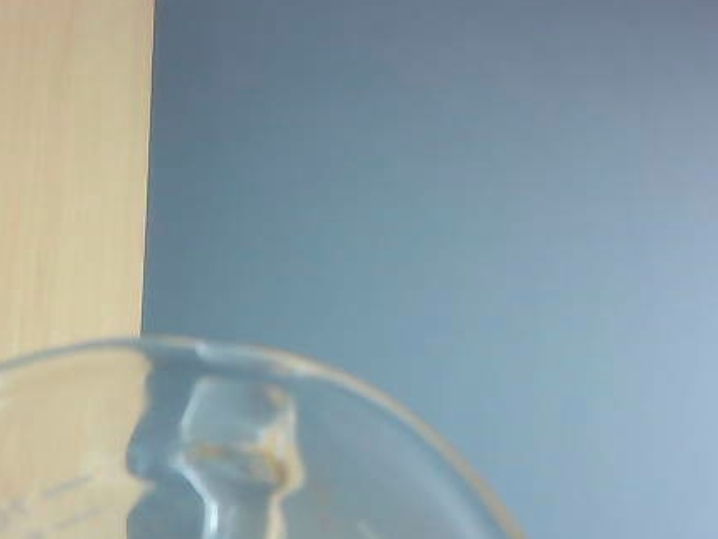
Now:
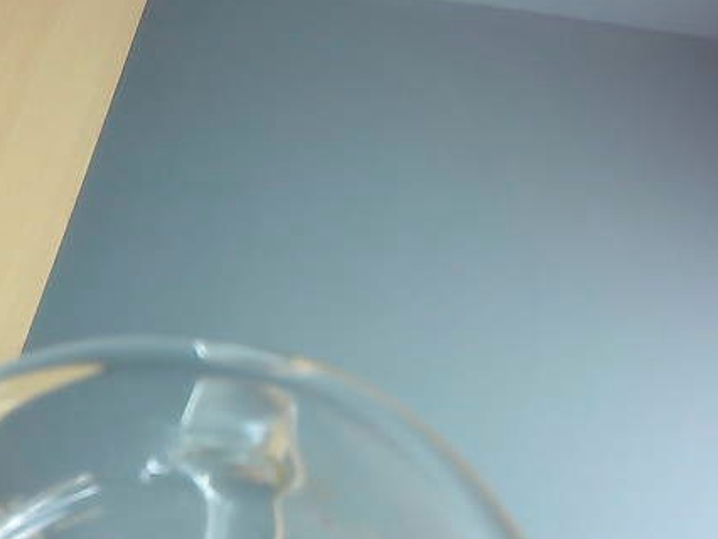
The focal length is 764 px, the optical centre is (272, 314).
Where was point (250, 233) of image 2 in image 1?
[326, 221]
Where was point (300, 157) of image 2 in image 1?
[353, 131]
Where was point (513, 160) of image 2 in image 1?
[570, 59]
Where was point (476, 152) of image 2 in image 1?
[529, 64]
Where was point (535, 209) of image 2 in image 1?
[609, 100]
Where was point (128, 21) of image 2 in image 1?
[142, 59]
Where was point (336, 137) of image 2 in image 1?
[382, 99]
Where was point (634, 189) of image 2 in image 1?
[711, 44]
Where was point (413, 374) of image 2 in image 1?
[532, 307]
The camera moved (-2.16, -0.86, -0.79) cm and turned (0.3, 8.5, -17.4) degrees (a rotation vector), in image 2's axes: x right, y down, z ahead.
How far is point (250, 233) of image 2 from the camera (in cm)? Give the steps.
Same point in image 1: (326, 221)
Lens distortion: small
With the camera's turn undone = (326, 221) rotated by (-0.3, -8.5, 17.4) degrees = (239, 228)
Disparity in x = 239 - 250 = -11 px
Pixels from centre = 239 - 272 = -33 px
Depth = (focal length * move right - pixels from centre * move ahead) / disparity = (764 * (-2.16) - (-33) * (-0.79)) / (-11) = (-1650.24 - 26.07) / (-11) = -1676.31 / (-11) = 152.4 cm
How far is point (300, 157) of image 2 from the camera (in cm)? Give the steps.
Same point in image 1: (353, 131)
Lens distortion: small
With the camera's turn undone = (353, 131) rotated by (-0.3, -8.5, 17.4) degrees = (291, 152)
Disparity in x = 291 - 300 = -9 px, too small to triangulate
Depth by eye: about 164.6 cm
